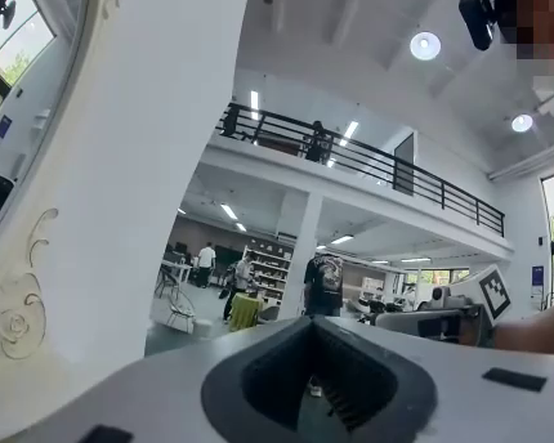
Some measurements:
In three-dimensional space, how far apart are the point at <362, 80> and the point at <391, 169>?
About 211 centimetres.
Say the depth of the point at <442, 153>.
About 353 centimetres.
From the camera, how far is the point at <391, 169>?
About 331 centimetres.
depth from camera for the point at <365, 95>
About 347 centimetres.
